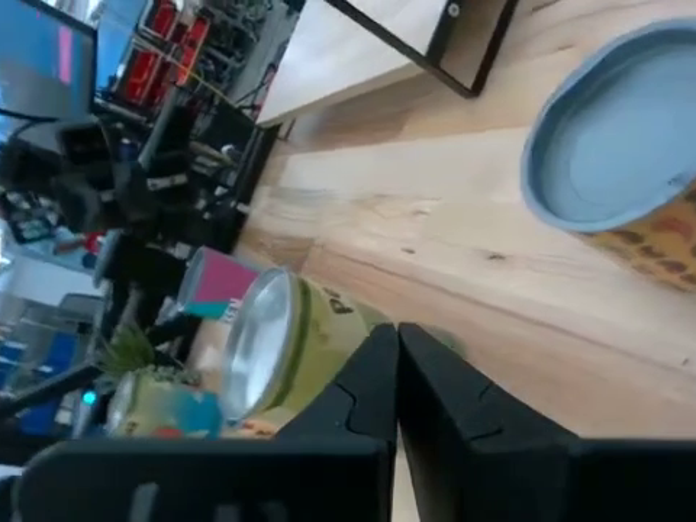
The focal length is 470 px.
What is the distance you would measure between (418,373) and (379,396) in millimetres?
12

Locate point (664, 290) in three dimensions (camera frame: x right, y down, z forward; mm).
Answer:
(112, 11, 163)

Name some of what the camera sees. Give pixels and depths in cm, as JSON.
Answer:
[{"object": "yellow-green can", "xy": [267, 348], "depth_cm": 19.0}, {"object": "yellow can", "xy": [651, 145], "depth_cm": 12.5}]

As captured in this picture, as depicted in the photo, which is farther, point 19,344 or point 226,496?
point 19,344

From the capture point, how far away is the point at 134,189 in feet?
1.619

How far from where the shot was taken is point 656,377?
0.156 metres

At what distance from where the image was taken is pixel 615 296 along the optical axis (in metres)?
0.177

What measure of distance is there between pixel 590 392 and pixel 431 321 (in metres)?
0.102

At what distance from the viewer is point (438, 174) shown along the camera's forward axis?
307 millimetres

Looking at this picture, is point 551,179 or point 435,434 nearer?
point 435,434

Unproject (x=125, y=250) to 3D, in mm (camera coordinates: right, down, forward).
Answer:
(-456, -22, 967)

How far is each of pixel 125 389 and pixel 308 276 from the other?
211 mm

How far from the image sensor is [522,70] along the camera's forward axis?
26.9 cm

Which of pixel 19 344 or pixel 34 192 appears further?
pixel 19 344

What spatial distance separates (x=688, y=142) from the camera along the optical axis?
116 mm

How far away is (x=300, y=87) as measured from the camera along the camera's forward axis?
50.2 centimetres

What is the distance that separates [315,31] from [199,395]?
41.4cm

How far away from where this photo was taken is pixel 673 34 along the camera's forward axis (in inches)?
4.87
